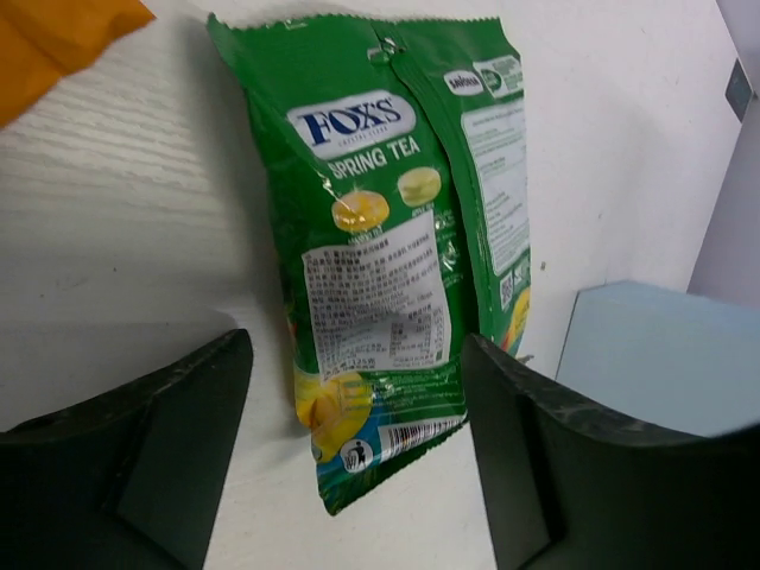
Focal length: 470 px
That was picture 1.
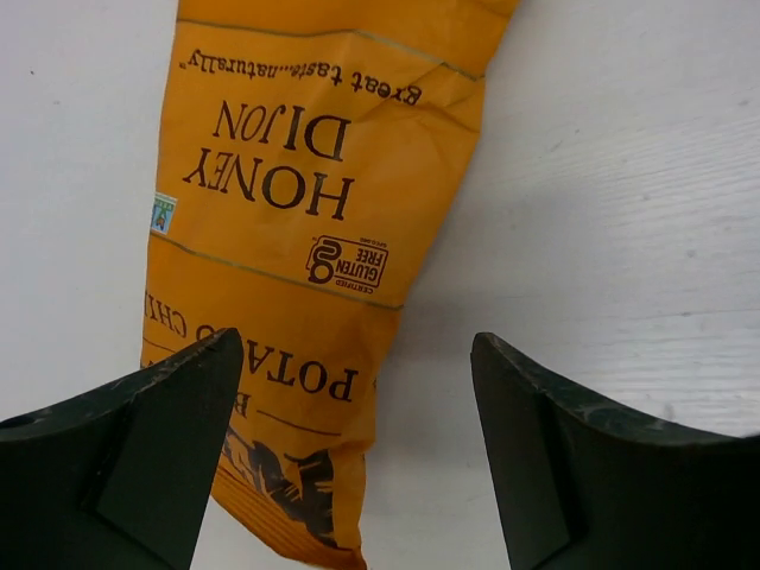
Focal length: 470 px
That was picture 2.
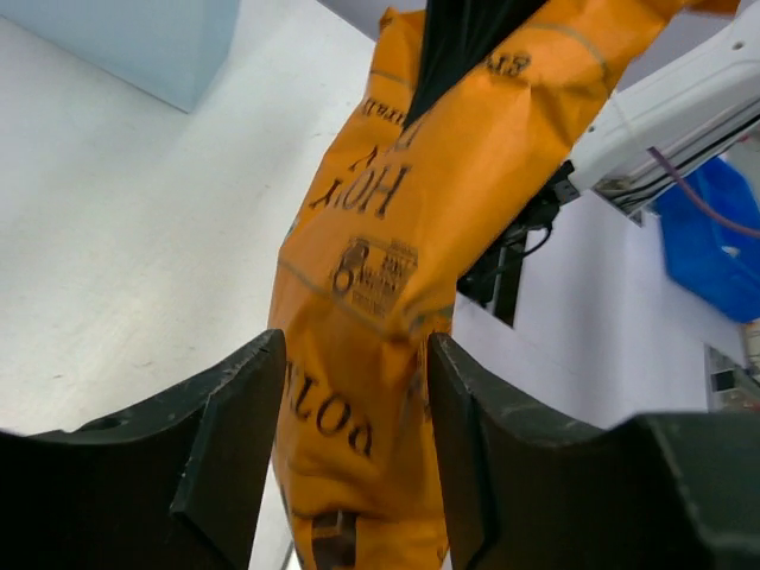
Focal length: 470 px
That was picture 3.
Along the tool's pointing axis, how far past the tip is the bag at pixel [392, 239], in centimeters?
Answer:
1.4
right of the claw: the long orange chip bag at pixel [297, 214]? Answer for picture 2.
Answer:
no
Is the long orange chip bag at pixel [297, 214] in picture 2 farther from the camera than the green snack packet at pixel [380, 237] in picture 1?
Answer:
yes
